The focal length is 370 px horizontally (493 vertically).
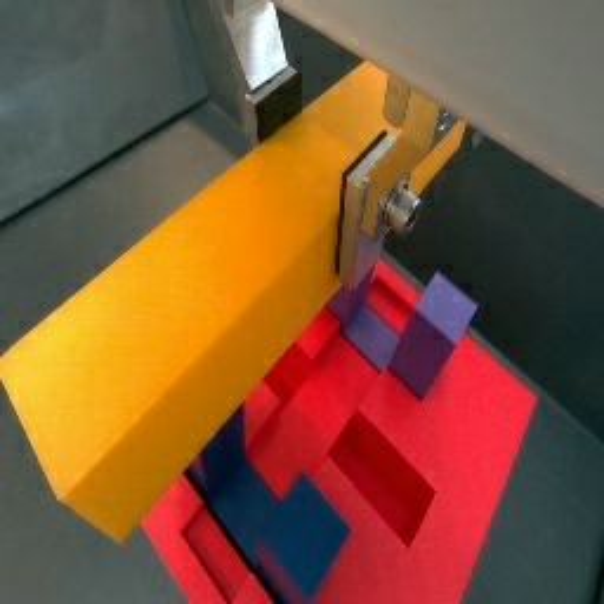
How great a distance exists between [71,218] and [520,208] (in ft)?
1.382

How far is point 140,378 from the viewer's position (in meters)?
0.088

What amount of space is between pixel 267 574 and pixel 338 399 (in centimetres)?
10.3

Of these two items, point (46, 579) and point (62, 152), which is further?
point (62, 152)

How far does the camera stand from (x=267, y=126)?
0.440 feet

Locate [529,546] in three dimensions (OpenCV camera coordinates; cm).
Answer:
(17.5, 13.7, 27.3)

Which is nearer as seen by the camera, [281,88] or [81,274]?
[281,88]

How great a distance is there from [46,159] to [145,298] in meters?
0.378

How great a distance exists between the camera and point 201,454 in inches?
6.92

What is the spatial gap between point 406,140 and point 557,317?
28.0 cm

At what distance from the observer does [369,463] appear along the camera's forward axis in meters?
0.277

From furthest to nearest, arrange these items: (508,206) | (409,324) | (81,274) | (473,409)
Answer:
(81,274) → (508,206) → (473,409) → (409,324)

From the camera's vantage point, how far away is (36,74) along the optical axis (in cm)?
37.8

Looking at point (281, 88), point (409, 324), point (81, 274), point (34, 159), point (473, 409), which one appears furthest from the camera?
point (34, 159)

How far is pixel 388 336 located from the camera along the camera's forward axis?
11.48 inches

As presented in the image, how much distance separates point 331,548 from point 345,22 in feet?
0.501

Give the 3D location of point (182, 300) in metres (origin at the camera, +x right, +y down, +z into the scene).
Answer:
(-0.030, 0.000, 0.100)

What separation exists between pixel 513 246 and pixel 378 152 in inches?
9.85

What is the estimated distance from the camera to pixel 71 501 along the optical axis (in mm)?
78

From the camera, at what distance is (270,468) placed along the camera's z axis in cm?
23.8

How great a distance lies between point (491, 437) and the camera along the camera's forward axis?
249 mm

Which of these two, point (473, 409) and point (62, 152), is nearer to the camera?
point (473, 409)

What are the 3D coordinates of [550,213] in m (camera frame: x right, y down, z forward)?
(0.198, -0.051, 0.282)
